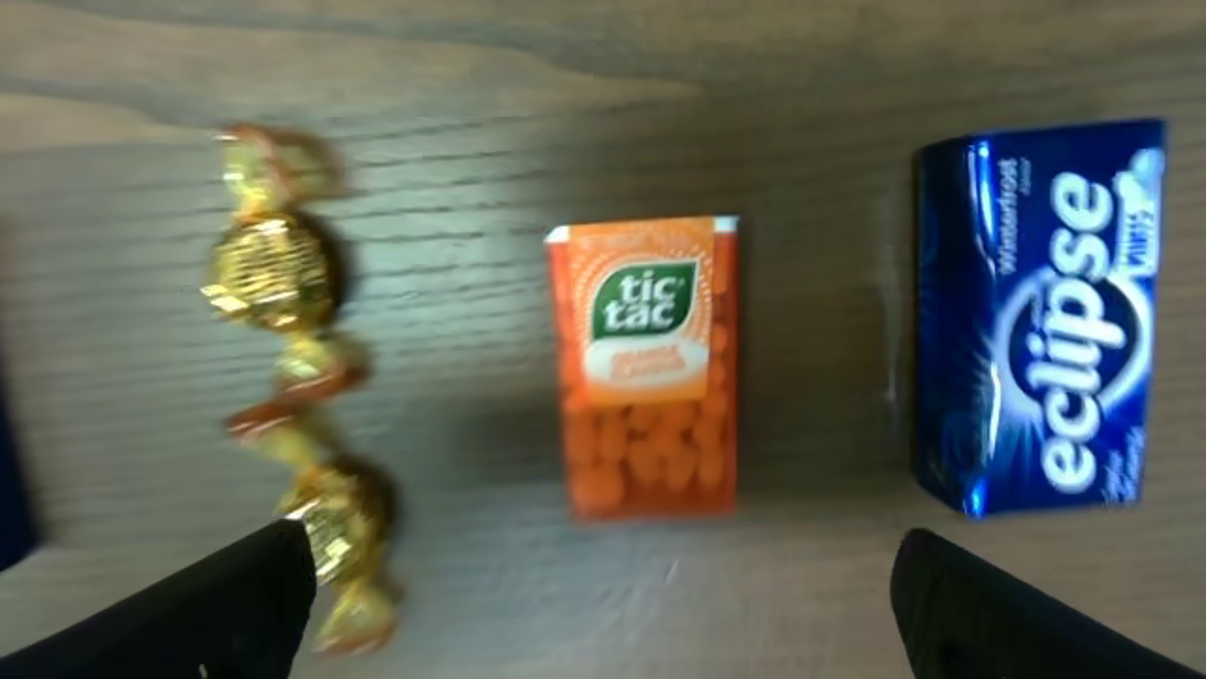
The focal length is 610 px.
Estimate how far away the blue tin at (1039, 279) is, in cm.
11.8
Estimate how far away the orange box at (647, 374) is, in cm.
12.9
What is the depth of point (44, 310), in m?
0.132
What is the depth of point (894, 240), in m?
0.139
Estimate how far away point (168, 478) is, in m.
0.140
